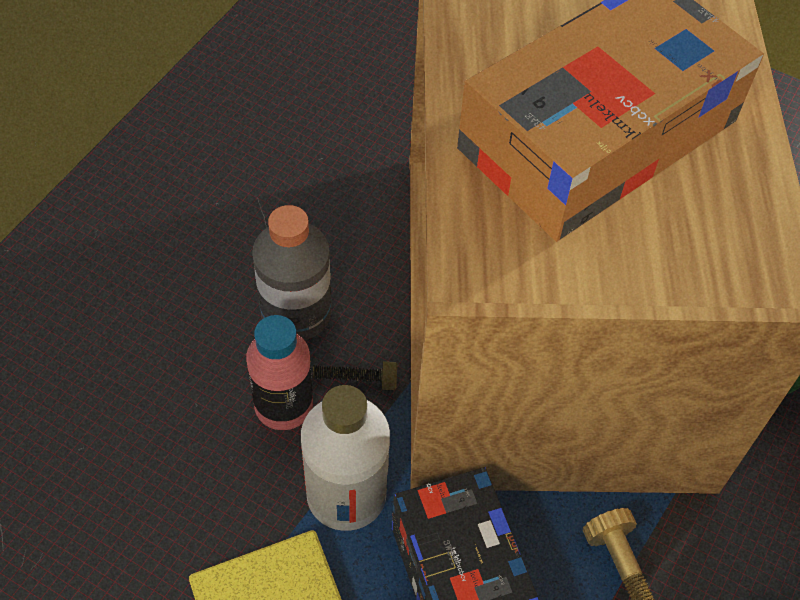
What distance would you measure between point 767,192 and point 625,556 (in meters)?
0.282

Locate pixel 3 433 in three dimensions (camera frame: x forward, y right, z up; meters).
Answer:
(0.877, -0.312, -0.105)

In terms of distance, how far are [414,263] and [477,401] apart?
0.249 m

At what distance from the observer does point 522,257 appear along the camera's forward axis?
2.216 feet

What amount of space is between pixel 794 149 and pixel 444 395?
52.2 cm

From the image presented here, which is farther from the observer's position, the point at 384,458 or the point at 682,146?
the point at 384,458

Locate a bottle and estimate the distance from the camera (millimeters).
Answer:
(345, 459), 751 millimeters

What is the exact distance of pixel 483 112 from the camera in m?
0.670

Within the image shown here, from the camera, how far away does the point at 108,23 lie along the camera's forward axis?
2.257 metres

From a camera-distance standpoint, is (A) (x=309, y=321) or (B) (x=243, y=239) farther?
(B) (x=243, y=239)

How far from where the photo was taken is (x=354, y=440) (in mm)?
746

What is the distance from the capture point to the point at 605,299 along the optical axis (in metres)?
0.661

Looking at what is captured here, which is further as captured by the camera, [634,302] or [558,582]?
[558,582]

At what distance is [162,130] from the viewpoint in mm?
1052

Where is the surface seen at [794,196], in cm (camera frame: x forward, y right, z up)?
(70.8, 25.0, 6.6)

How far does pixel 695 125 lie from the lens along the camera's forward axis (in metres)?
0.697

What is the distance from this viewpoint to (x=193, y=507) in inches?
33.38

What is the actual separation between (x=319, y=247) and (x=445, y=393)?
0.191 meters
